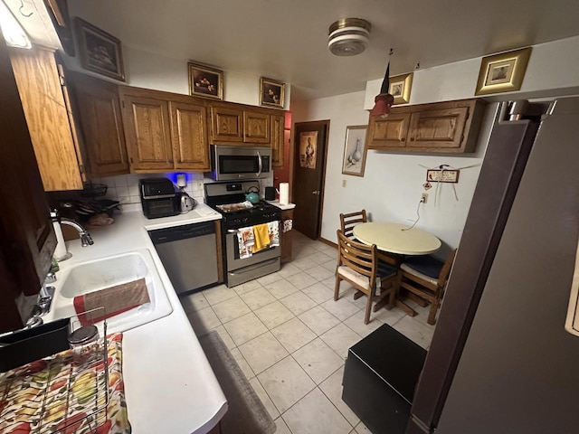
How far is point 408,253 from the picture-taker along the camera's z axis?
6.64 ft

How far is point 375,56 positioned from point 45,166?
2576 mm

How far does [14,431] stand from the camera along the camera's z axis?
571 millimetres

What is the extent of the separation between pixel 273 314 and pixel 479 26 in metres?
2.79

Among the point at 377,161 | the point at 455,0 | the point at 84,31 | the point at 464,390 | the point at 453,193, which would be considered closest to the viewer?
the point at 464,390

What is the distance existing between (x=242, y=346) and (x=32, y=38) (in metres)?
2.36

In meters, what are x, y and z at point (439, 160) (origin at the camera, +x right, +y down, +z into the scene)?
(1.65, -0.62, 2.49)

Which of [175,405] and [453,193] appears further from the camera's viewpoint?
[453,193]

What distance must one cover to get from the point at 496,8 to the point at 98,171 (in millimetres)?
2868

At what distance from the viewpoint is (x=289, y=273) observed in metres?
3.10

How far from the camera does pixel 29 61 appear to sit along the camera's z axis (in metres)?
1.23

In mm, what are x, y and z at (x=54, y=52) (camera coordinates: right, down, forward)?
(-1343, -940, 1290)

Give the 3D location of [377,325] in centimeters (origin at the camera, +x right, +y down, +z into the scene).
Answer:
(85, 106, 218)

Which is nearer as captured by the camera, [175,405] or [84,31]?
[175,405]

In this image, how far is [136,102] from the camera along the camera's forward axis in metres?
2.05

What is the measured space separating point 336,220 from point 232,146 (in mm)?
2084

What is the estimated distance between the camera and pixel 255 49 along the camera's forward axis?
1934mm

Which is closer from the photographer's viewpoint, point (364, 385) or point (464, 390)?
point (464, 390)

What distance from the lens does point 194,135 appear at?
237cm

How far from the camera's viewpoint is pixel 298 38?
172 cm

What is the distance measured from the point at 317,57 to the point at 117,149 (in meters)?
1.97

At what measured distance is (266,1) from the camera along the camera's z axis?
1312 millimetres

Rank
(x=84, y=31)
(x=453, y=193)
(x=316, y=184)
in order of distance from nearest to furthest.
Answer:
(x=84, y=31)
(x=453, y=193)
(x=316, y=184)
